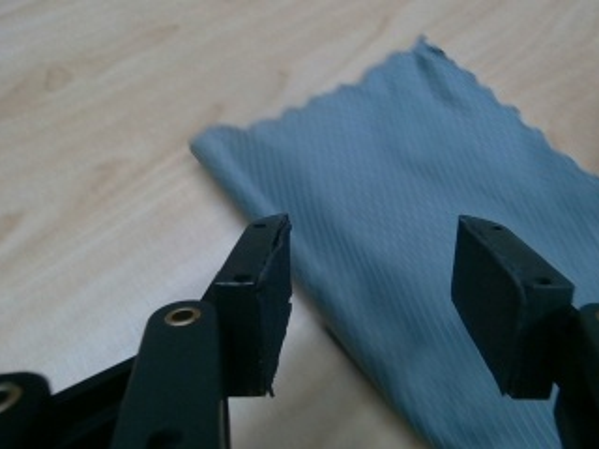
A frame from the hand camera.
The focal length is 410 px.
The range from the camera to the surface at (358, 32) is 19.6 centimeters.
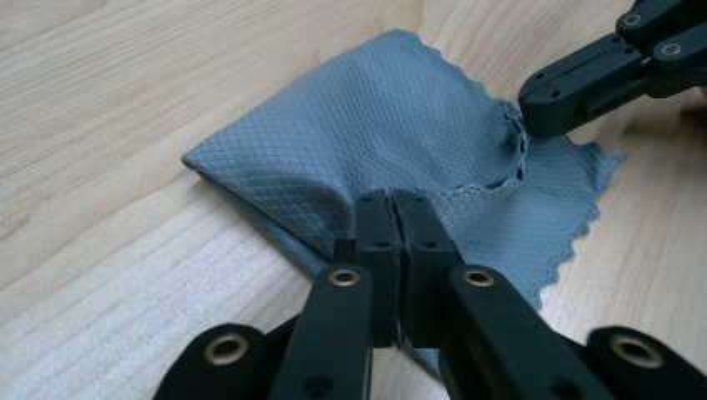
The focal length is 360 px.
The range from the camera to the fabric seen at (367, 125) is 13.1 centimeters.
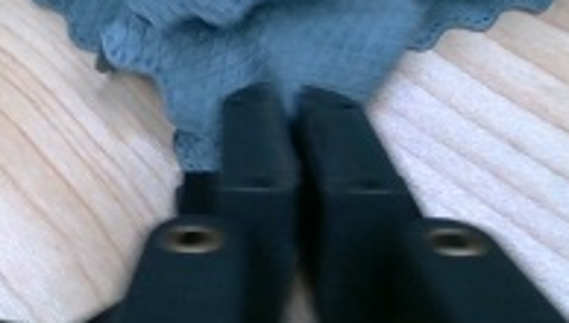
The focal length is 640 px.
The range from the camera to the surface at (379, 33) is 10.9 centimeters.
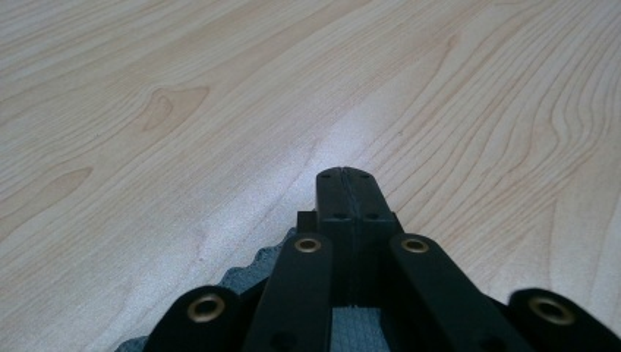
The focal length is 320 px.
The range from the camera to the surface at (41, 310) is 11.8 centimeters.
